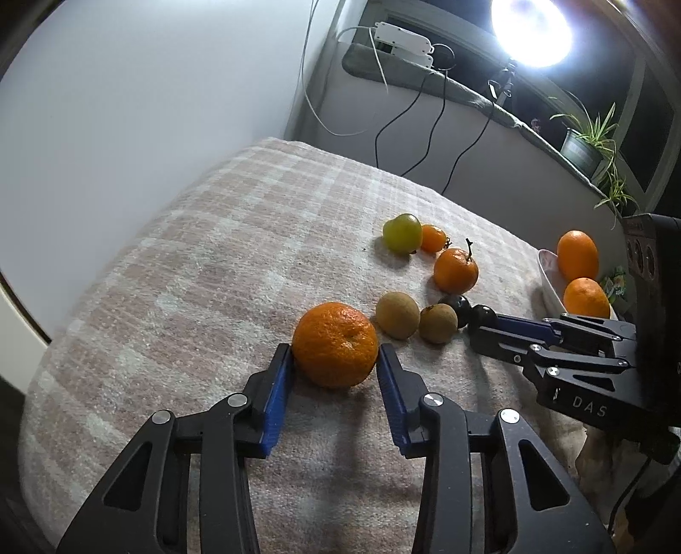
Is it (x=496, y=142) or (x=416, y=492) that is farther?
(x=496, y=142)

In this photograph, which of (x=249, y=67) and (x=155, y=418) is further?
(x=249, y=67)

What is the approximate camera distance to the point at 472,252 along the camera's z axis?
25.7cm

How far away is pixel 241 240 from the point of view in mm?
169

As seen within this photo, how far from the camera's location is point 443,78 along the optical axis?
1.331 ft

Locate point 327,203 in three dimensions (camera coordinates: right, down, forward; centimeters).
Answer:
(-0.8, -7.2, 23.1)

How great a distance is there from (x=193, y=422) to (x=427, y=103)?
624 mm

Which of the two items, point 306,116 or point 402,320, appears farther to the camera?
point 306,116

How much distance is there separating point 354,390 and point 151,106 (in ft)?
0.745

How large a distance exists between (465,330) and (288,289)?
0.127 meters

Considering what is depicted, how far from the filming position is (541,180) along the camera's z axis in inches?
19.61

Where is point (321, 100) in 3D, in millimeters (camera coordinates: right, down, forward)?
(-33, -419, 495)

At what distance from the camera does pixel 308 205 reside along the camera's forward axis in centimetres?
22.2

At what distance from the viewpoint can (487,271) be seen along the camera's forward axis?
9.52 inches

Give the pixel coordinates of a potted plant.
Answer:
(587, 136)

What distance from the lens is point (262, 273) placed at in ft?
0.510

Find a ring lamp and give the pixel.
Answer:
[531,26]

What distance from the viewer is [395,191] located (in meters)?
0.298

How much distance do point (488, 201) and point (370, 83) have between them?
416 mm

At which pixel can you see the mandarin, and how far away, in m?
(335, 344), 0.103 m
